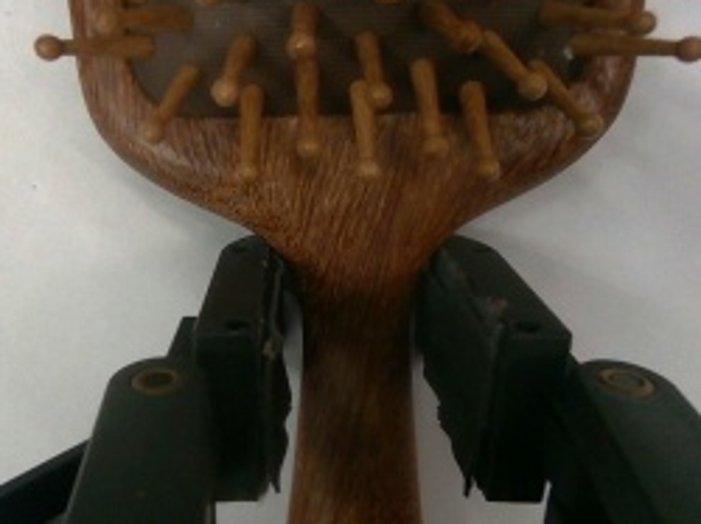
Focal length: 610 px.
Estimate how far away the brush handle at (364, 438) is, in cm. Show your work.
Actual size ≈ 1.6 cm
Opposite edges: (298, 438), (413, 438)
Size in pixels = 413 - 298 = 115 px
Distance from the camera = focal length * actual size / size in pixels = 610 * 1.6 / 115 = 8.5 cm
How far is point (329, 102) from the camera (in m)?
0.072
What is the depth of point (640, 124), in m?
0.102
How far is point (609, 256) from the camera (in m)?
0.106
